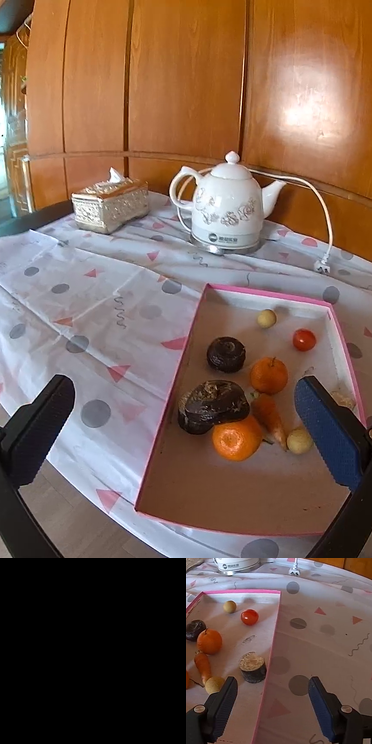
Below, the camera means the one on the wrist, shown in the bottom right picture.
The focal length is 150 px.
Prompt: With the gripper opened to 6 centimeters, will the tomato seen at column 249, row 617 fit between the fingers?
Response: yep

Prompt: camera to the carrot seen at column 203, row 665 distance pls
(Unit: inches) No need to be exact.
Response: Looking through the camera, the carrot seen at column 203, row 665 is about 8 inches away.

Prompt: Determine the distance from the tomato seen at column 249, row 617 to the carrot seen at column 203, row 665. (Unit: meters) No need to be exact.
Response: The segment joining the tomato seen at column 249, row 617 and the carrot seen at column 203, row 665 has a length of 0.11 meters.

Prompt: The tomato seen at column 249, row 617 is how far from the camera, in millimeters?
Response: Relative to the camera, the tomato seen at column 249, row 617 sits at a depth of 254 millimeters.

